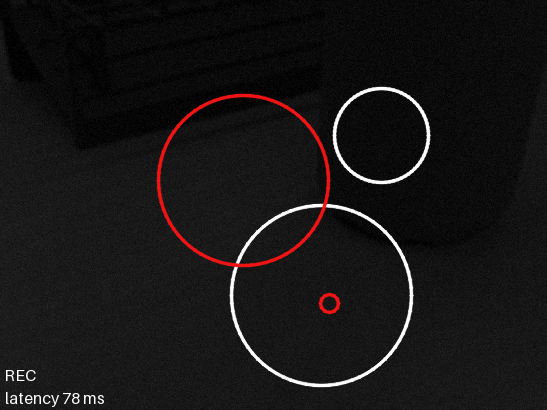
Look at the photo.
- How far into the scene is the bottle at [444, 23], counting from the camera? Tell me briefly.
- It's roughly 22.8 centimetres from the lens.
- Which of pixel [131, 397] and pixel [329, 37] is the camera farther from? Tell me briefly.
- It would be pixel [329, 37].
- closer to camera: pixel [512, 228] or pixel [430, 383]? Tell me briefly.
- Pixel [430, 383] sits closer.
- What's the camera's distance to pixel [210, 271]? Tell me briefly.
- It's roughly 25.3 centimetres from the lens.
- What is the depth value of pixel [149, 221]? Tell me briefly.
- Depth: 28.0 centimetres.
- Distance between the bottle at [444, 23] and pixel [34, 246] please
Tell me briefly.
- Straight line: 14.9 centimetres.
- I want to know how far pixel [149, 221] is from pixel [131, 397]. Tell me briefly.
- Roughly 9.0 centimetres.
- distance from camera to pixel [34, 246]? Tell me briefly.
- About 26.2 centimetres.
